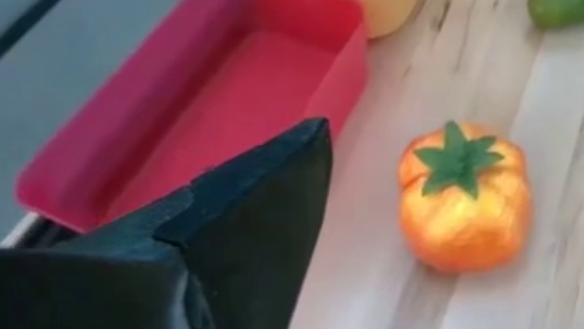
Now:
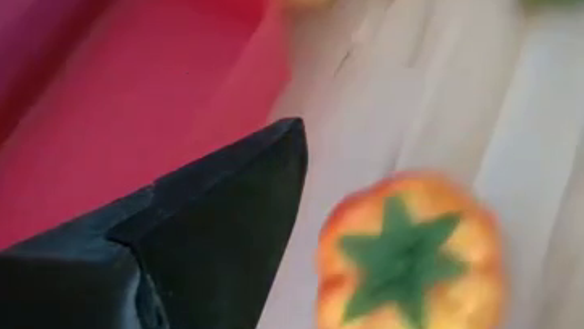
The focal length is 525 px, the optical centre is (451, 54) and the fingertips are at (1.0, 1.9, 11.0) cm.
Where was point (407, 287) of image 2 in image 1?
[463, 175]
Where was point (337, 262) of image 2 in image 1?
[415, 167]
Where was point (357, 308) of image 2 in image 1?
[430, 188]
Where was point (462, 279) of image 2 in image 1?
[500, 174]
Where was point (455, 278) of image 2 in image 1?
[495, 172]
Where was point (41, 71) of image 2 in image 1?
[195, 83]
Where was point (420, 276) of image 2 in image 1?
[471, 170]
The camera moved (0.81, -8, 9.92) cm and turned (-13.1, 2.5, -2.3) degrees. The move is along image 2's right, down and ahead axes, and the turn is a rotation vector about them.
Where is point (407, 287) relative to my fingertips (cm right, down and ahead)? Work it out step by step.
Match in image 1: (463, 175)
Lens distortion: small
Corrected for the turn = (463, 175) rotated by (13.1, -2.5, 2.3) degrees = (438, 53)
Parallax in y = 53 - 287 = -234 px
Pixels from centre = 53 - 54 = -1 px
Depth = (focal length · move down - pixels from centre · move ahead) / parallax = (525 · (-8) - (-1) · 9.92) / (-234) = (-4200 - (-9.92)) / (-234) = -4190.08 / (-234) = 17.9 cm
Right of the camera = (x - centre x) · depth / focal length = (407 - 451) · 17.9 / 525 = -1.5 cm
Down from the camera = (y - centre y) · depth / focal length = (287 - 54) · 17.9 / 525 = 7.9 cm
Offset = (right, down, depth) - fingertips = (-1.5, 7.9, 17.9) - (1.0, 1.9, 11.0) = (-2.5, 6.0, 6.9) cm
Would closing now pinch that exact spot? no
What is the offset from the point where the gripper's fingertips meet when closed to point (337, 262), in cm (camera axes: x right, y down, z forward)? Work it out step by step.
Match in image 1: (415, 167)
Lens distortion: small
Corrected for the turn = (415, 167) rotated by (13.1, -2.5, 2.3) degrees = (391, 44)
Parallax in y = 44 - 262 = -218 px
Pixels from centre = 44 - 54 = -10 px
Depth = (focal length · move down - pixels from centre · move ahead) / parallax = (525 · (-8) - (-10) · 9.92) / (-218) = (-4200 - (-99.2)) / (-218) = -4100.8 / (-218) = 18.8 cm
Right of the camera = (x - centre x) · depth / focal length = (337 - 451) · 18.8 / 525 = -4.1 cm
Down from the camera = (y - centre y) · depth / focal length = (262 - 54) · 18.8 / 525 = 7.4 cm
Offset = (right, down, depth) - fingertips = (-4.1, 7.4, 18.8) - (1.0, 1.9, 11.0) = (-5.1, 5.5, 7.8) cm
Would closing now pinch that exact spot? no
